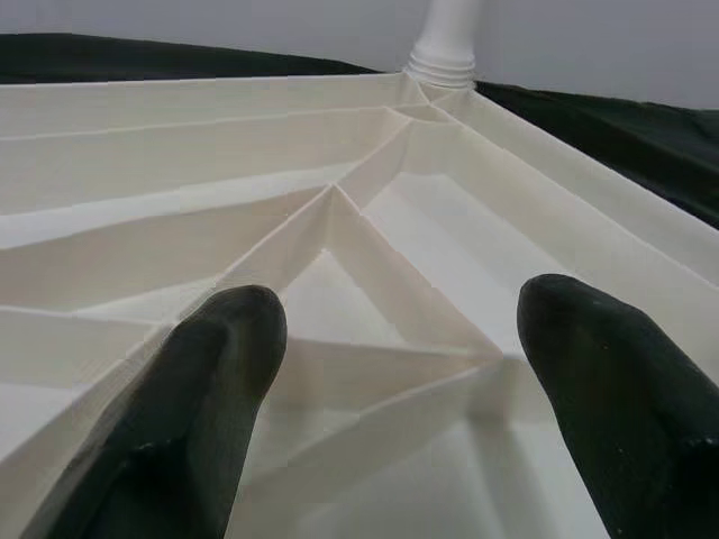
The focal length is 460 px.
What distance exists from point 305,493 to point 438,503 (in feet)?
0.11

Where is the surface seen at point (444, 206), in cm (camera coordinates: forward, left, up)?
(23.6, -4.1, 3.2)

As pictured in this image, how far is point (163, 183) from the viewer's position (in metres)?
0.19

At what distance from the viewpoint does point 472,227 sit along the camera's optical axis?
0.738 feet

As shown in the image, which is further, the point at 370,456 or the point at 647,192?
the point at 647,192

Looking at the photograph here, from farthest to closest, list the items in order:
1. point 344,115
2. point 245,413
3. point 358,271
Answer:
point 344,115 → point 358,271 → point 245,413

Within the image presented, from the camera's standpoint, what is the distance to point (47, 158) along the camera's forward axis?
0.536ft

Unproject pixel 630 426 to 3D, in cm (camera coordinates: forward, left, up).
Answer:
(6.5, -3.8, -2.2)

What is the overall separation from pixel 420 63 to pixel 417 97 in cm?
4.6

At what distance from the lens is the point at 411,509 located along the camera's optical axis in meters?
0.12

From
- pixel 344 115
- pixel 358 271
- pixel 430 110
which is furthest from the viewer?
pixel 430 110

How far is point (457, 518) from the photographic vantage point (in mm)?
116

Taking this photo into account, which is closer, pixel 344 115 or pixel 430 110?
pixel 344 115

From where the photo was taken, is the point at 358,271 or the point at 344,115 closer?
the point at 358,271

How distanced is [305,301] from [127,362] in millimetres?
66

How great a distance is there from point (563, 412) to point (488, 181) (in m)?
0.17

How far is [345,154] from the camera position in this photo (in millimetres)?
236

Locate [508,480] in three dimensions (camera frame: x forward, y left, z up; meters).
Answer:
(0.125, -0.039, -0.058)

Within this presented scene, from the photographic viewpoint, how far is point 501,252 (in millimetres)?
212

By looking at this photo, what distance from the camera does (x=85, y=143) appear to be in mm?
170

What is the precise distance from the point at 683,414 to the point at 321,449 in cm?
8.3

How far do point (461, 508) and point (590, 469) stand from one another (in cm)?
5.1

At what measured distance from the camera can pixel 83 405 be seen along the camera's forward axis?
10.5 centimetres
